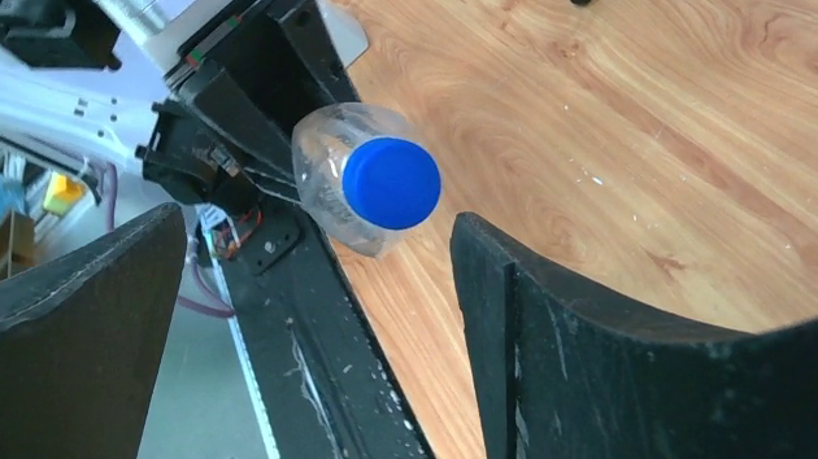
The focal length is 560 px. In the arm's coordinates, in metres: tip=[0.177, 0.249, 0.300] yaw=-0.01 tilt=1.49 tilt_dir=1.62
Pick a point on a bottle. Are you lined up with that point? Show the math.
Bottle: pixel (365, 166)
Going straight down, the gripper lands at: (599, 390)
Error right in the picture: about 0.003 m
Error up in the picture: about 0.025 m
Picture right, in the arm's axes = (cos(yaw), sin(yaw)) = (cos(-0.01), sin(-0.01)) = (1.000, -0.010)
Picture up, in the arm's axes = (-sin(yaw), cos(yaw)) = (0.010, 1.000)
Move = error right * picture right + error up * picture up = 0.003 * (1.000, -0.010) + 0.025 * (0.010, 1.000) = (0.003, 0.025) m
Target = tip + move = (0.177, 0.249) + (0.003, 0.025) = (0.180, 0.274) m
Distance to move = sqrt(0.003^2 + 0.025^2) = 0.025 m
Lined up (within 0.02 m)? 0.025 >= 0.02, so no
